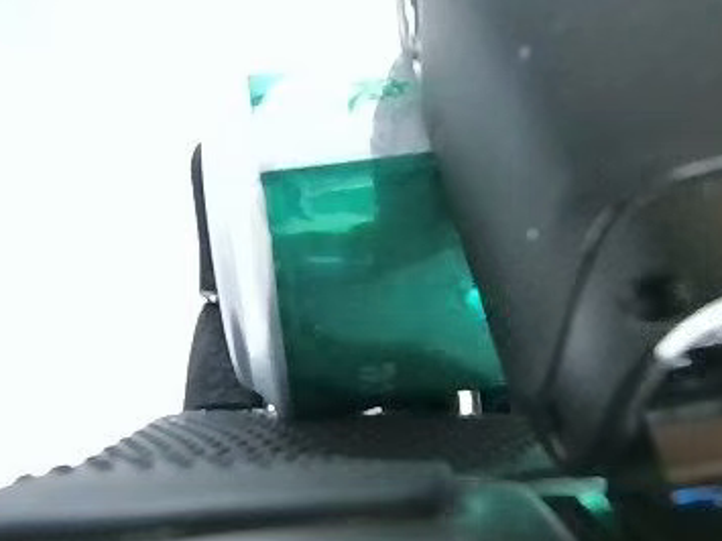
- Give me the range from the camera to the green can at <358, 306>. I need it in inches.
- 2.9 inches.
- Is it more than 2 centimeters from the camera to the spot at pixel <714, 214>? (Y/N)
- Y.
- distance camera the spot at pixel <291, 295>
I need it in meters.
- 0.072 meters.
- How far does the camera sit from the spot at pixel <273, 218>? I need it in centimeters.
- 6.9 centimeters.
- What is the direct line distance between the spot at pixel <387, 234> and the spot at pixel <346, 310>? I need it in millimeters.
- 10 millimeters.
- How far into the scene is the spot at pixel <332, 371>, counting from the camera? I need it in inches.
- 3.0 inches.
